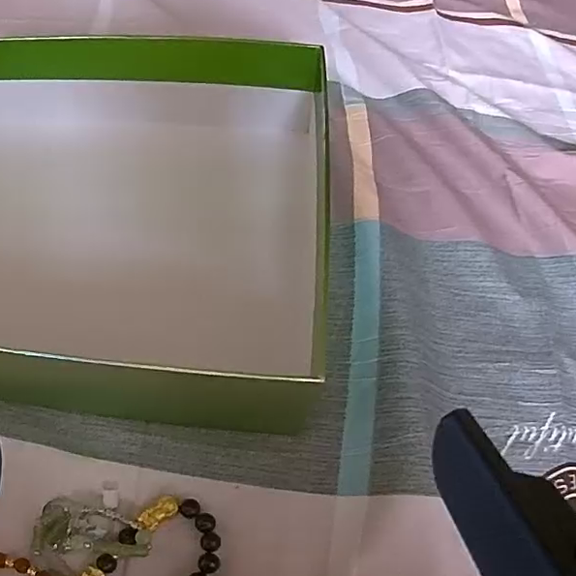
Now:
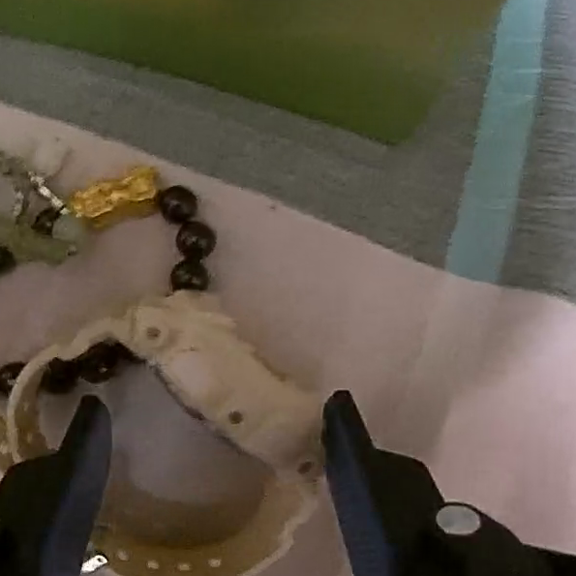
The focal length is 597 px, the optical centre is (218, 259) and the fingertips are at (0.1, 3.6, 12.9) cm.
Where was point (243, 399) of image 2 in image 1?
out of view
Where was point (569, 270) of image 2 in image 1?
[407, 478]
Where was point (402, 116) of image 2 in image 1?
[296, 421]
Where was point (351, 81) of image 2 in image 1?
[260, 419]
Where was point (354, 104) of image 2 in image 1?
[269, 421]
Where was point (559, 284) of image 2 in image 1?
[401, 487]
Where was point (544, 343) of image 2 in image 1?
[399, 521]
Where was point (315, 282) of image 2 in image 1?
[267, 524]
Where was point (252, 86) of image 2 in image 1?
[211, 427]
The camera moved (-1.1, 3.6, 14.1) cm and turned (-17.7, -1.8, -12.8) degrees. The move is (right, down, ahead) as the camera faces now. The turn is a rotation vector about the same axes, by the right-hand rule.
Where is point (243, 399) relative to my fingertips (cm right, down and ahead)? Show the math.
In image 1: out of view, so can't triangulate
Depth ≈ 10.9 cm
Right of the camera = (x − centre x) × depth ÷ focal length = (243 − 218) × 10.9 ÷ 597 = 0.5 cm
Down from the camera = (y − centre y) × depth ÷ focal length = (399 − 259) × 10.9 ÷ 597 = 2.6 cm
Offset = (right, down, depth) − fingertips = (0.5, 2.6, 10.9) − (0.1, 3.6, 12.9) = (0.4, -1.0, -2.0) cm
If I closed now, would that point be between the fingertips? maybe
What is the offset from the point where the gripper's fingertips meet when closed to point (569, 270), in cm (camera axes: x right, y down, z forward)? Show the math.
In image 1: (407, 478)
Lens distortion: too large to triangulate
Depth ≈ 14.1 cm
Right of the camera ≈ 9.5 cm
Down from the camera ≈ 0.3 cm
Offset = (right, down, depth) − fingertips = (9.5, 0.3, 14.1) − (0.1, 3.6, 12.9) = (9.4, -3.3, 1.2) cm
If I closed now, would that point be between the fingertips? no
